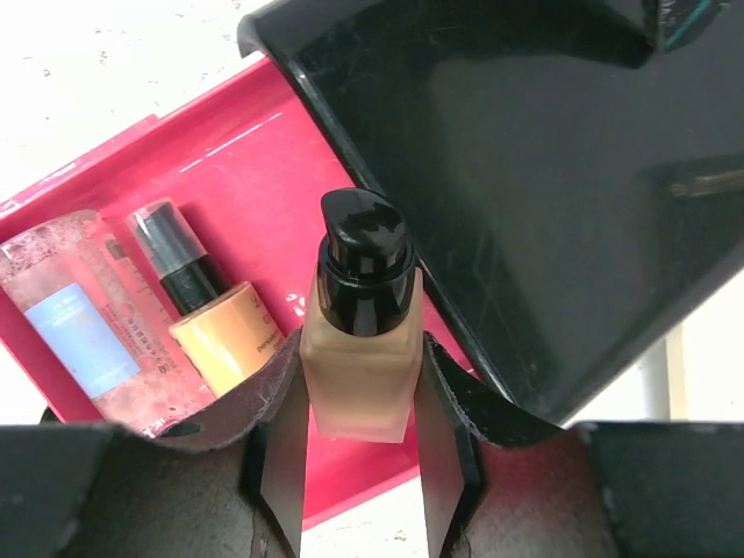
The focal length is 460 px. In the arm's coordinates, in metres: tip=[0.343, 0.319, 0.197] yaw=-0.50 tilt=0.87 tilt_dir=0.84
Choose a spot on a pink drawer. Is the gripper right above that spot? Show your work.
Pink drawer: at (233, 163)
Where the gripper would land: (363, 343)
Offset right in the image ~ -0.041 m
Offset up in the image ~ 0.069 m
Image right, in the arm's axes = (cos(yaw), sin(yaw)) = (cos(-0.50), sin(-0.50)) = (0.878, -0.479)
Image up, in the arm's axes = (-sin(yaw), cos(yaw)) = (0.479, 0.878)
Move = offset right * image right + offset up * image up = -0.041 * (0.878, -0.479) + 0.069 * (0.479, 0.878) = (-0.003, 0.080) m
Target = tip + move = (0.343, 0.319) + (-0.003, 0.080) = (0.340, 0.399) m
Distance to move = sqrt((-0.003)**2 + 0.080**2) = 0.080 m
Lined up (within 0.02 m)? 0.080 >= 0.02, so no
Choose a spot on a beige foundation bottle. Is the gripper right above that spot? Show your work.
Beige foundation bottle: at (360, 349)
Where the gripper would land: (363, 343)
Offset right in the image ~ -0.009 m
Offset up in the image ~ 0.004 m
Image right, in the arm's axes = (cos(yaw), sin(yaw)) = (cos(-0.50), sin(-0.50)) = (0.878, -0.479)
Image up, in the arm's axes = (-sin(yaw), cos(yaw)) = (0.479, 0.878)
Move = offset right * image right + offset up * image up = -0.009 * (0.878, -0.479) + 0.004 * (0.479, 0.878) = (-0.006, 0.008) m
Target = tip + move = (0.343, 0.319) + (-0.006, 0.008) = (0.337, 0.327) m
Distance to move = sqrt((-0.006)**2 + 0.008**2) = 0.010 m
Lined up (within 0.02 m)? 0.010 < 0.02, so yes
